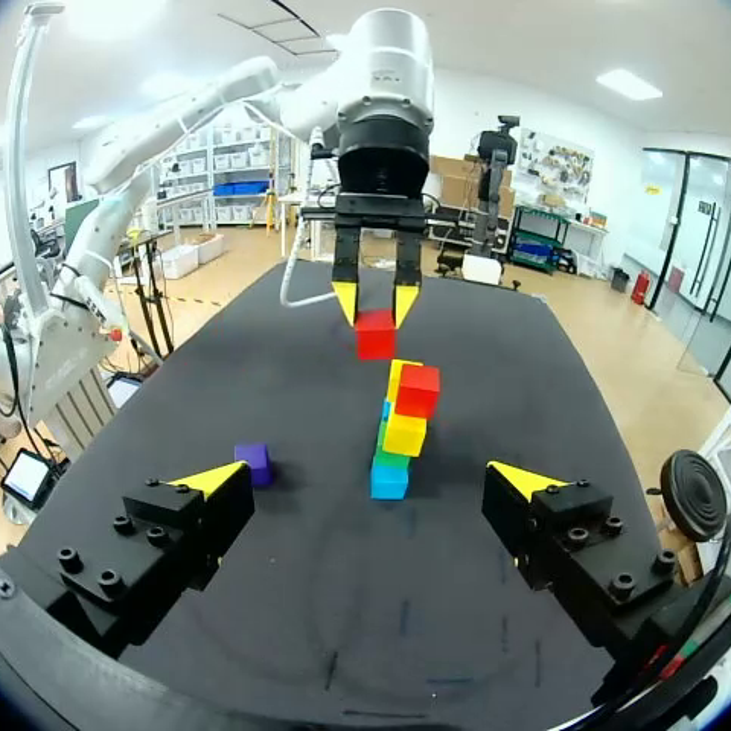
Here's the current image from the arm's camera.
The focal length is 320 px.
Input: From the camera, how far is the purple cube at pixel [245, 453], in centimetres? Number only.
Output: 27.1
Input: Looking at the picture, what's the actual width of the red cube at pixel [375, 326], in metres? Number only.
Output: 0.030
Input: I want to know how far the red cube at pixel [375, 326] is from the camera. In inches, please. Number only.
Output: 10.0
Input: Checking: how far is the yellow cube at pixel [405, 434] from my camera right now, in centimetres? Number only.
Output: 24.4
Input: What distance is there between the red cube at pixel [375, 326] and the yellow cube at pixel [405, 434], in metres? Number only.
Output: 0.088
